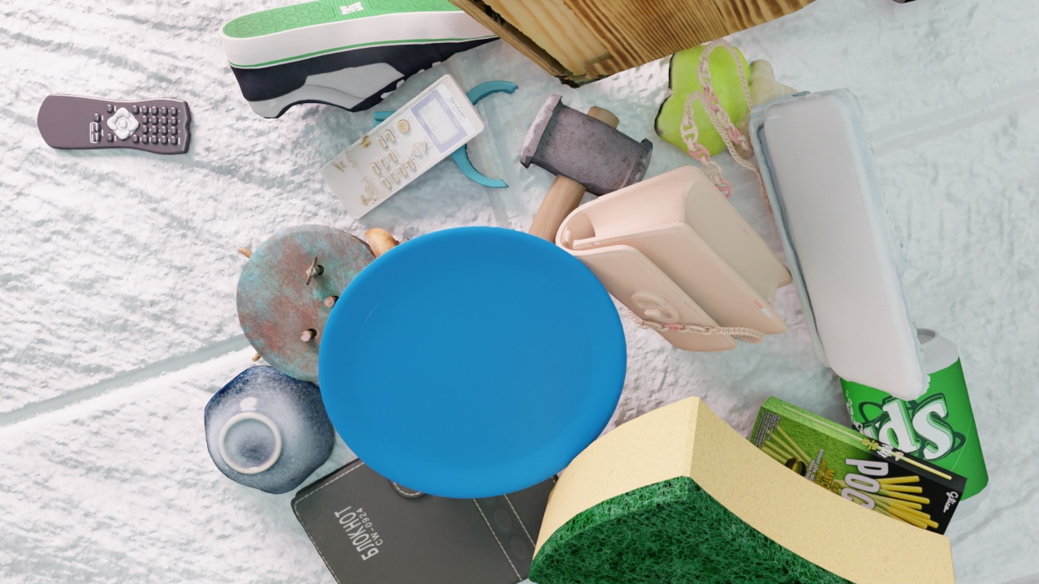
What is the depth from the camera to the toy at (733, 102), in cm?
59.6
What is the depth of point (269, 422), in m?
0.58
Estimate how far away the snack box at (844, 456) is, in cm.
58.1
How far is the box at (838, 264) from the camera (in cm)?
52.7
